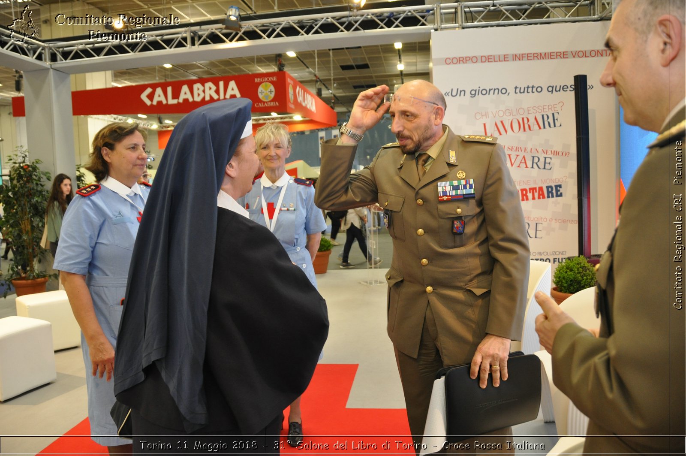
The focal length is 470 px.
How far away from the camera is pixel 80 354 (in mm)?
4660

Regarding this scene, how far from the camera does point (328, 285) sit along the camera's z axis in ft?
24.8

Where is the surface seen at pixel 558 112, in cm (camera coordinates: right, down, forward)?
(234, -126, 514)

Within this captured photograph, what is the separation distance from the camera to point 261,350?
1.25 meters

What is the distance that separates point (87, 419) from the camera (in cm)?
320

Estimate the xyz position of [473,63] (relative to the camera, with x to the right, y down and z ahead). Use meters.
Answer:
(1.44, -1.81, 5.20)

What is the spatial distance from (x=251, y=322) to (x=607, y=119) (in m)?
5.14

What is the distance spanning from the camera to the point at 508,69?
17.0 ft

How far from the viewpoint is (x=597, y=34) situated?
5043 millimetres

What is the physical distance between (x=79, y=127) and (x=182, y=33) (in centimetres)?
872

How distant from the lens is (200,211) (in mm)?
1160

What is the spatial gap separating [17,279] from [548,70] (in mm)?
7600

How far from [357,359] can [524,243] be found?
2775 mm

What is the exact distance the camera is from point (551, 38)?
5141 mm

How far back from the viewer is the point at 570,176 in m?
5.08

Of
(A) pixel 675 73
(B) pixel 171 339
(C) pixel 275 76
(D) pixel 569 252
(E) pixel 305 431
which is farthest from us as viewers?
(C) pixel 275 76

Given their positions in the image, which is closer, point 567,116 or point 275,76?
point 567,116

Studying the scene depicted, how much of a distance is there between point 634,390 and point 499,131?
4827mm

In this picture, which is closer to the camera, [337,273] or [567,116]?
[567,116]

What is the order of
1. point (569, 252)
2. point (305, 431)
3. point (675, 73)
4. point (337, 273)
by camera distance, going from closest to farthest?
point (675, 73) → point (305, 431) → point (569, 252) → point (337, 273)

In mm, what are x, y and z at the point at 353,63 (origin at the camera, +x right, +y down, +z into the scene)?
(334, -5025, 14422)

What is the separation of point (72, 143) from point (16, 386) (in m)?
4.95

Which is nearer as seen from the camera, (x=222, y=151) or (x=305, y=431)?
(x=222, y=151)
